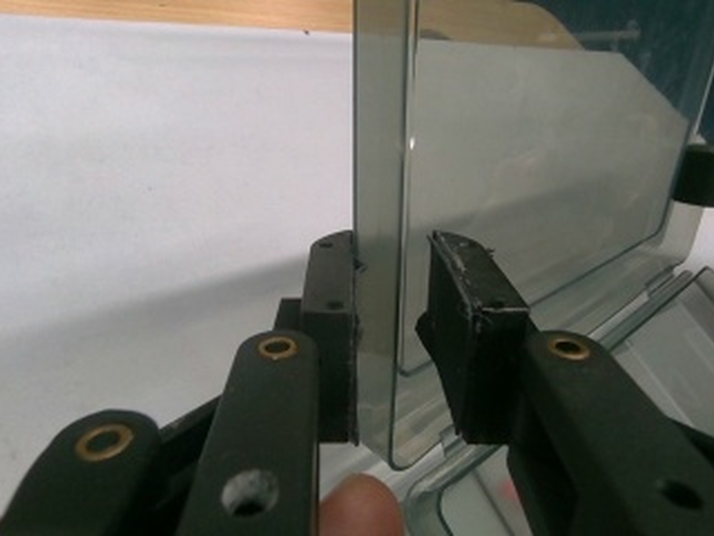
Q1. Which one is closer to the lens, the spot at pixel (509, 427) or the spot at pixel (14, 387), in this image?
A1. spot at pixel (509, 427)

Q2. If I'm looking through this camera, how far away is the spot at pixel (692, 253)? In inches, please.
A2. 12.7

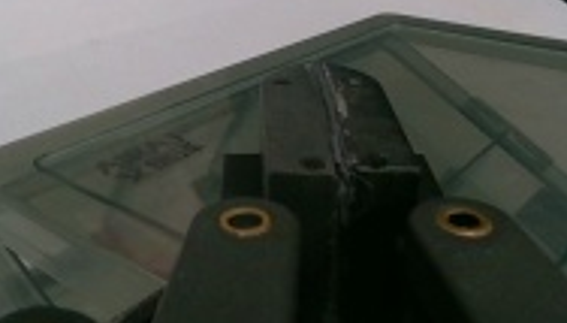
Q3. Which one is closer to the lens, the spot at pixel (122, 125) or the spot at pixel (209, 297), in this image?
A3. spot at pixel (209, 297)

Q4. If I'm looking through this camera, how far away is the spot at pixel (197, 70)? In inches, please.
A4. 10.9

